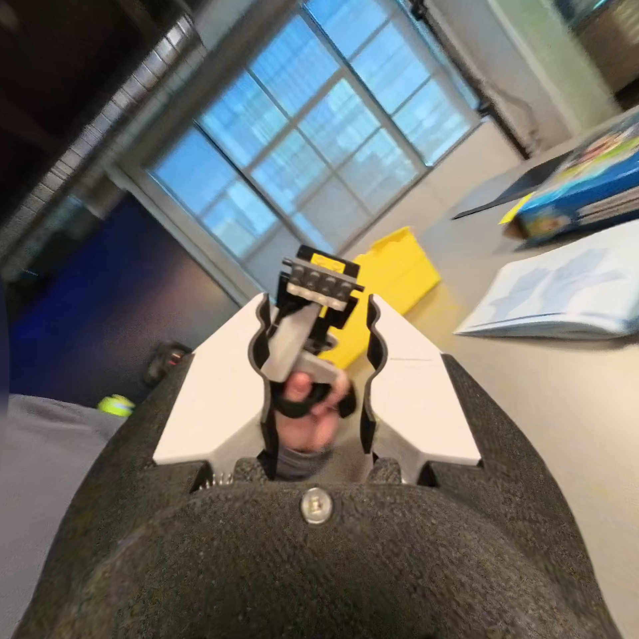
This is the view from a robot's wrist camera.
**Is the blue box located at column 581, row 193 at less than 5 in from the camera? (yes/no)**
No.

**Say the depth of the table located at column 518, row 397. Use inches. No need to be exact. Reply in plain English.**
Looks like 7 in.

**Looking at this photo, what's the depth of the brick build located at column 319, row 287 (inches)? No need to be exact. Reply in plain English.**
It's roughly 5 in from the lens.

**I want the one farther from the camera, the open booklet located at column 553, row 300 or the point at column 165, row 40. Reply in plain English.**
The point at column 165, row 40 sits farther back.

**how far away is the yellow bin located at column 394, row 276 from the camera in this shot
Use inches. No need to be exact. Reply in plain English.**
Close to 17 in.

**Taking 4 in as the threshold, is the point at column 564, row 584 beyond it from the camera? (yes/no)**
No.

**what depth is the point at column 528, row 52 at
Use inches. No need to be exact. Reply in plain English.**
The camera is 91 in from the point at column 528, row 52.

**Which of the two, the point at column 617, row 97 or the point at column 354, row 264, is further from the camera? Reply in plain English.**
The point at column 617, row 97, it's more distant.

